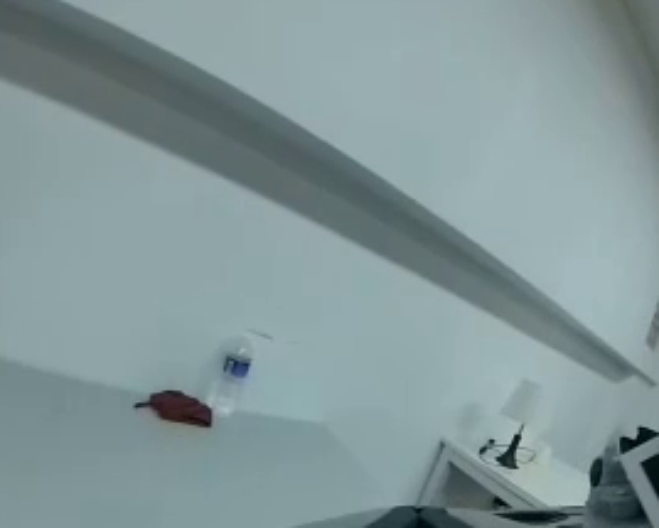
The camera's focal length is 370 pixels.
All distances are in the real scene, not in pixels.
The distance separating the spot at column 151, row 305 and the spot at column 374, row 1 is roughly 865 mm.
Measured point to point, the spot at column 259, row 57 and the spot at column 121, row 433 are 771 mm apart.
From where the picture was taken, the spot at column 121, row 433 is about 650 mm away.
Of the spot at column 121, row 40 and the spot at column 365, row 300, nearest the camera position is the spot at column 121, row 40.
